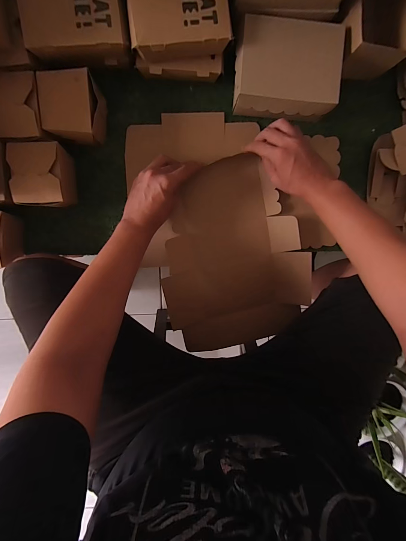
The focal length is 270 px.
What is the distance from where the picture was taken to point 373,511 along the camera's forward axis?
8.46 inches

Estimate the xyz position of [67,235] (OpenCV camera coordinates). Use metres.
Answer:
(-0.268, -0.069, 0.530)

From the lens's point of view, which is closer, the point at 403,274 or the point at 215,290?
the point at 403,274

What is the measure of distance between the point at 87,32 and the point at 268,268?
49.9 centimetres

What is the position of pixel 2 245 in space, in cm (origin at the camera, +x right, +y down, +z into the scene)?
(-34.3, -4.3, 45.7)

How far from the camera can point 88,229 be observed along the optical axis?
53.6cm

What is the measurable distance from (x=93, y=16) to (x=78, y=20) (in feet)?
0.073

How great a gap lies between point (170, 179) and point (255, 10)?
0.960 ft

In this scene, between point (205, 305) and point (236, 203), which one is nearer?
point (236, 203)

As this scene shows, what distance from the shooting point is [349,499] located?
0.738 feet

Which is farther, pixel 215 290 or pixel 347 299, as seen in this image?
pixel 215 290

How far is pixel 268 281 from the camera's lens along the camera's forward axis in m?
0.583

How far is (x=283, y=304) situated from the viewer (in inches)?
23.31

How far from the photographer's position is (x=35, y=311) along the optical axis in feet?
1.490

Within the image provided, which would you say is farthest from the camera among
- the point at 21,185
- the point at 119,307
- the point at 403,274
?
the point at 21,185

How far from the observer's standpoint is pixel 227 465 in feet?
0.861

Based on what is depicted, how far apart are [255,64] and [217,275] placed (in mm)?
381

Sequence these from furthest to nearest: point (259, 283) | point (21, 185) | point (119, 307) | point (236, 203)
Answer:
point (259, 283) → point (236, 203) → point (21, 185) → point (119, 307)

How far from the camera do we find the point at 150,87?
508 mm

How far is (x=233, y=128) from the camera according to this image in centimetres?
52.6

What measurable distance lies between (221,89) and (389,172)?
0.366 metres

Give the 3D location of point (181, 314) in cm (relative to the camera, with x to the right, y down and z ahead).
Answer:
(-4.7, 9.5, 57.7)

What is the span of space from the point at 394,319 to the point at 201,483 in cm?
30.3
